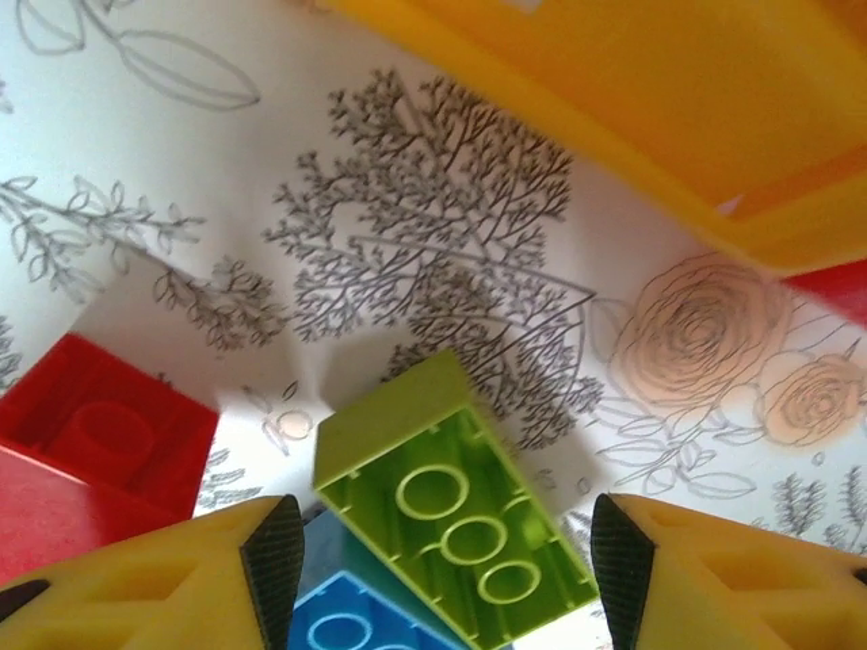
lateral correction for the blue lego seen at (337,623):
Left.
the red lego seen at (96,434) lateral offset from jaws:
Left 5.6 cm.
the upside-down lime green lego seen at (461,522) relative offset (hand frame):
Right 0.3 cm; down 0.6 cm; forward 0.5 cm.
Wrist image vertical direction from the tool axis for the blue lego seen at (337,623):
Down.
